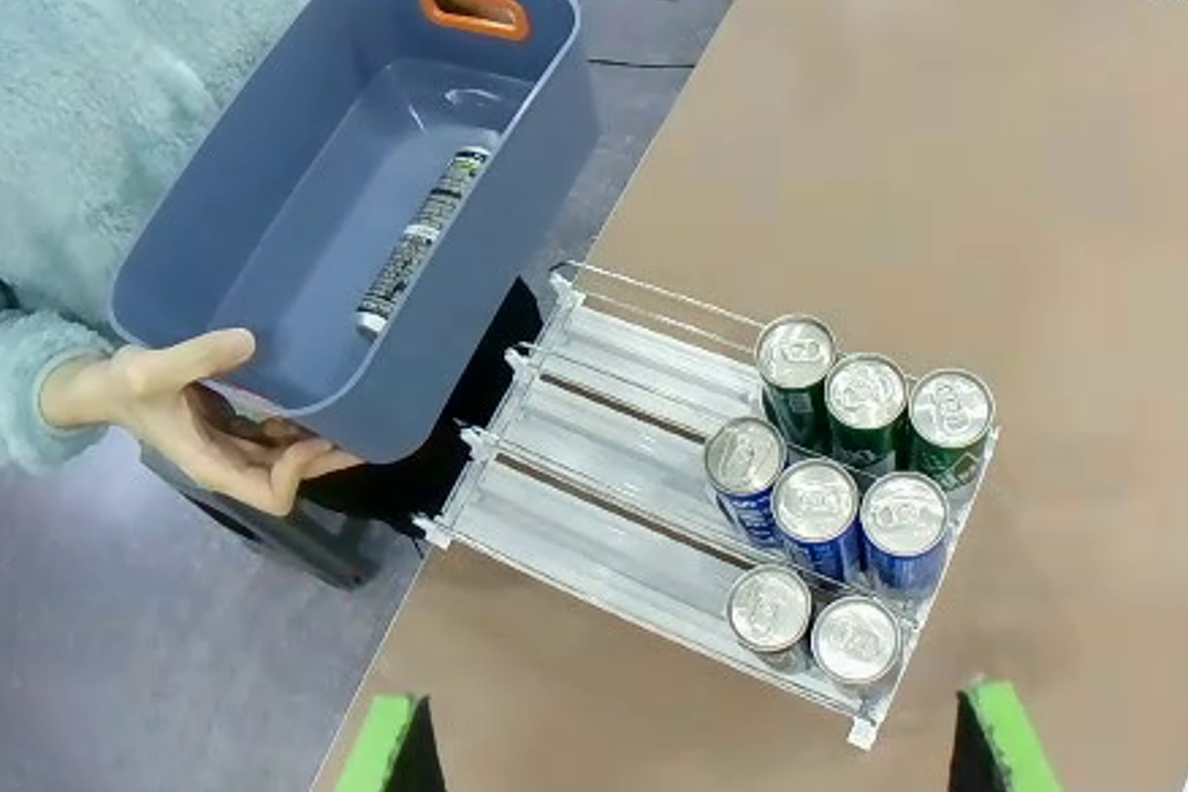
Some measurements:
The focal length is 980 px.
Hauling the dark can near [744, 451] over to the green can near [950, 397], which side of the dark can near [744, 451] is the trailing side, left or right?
left

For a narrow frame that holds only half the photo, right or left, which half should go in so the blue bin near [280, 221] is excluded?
right

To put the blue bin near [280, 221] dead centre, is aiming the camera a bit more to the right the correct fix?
no

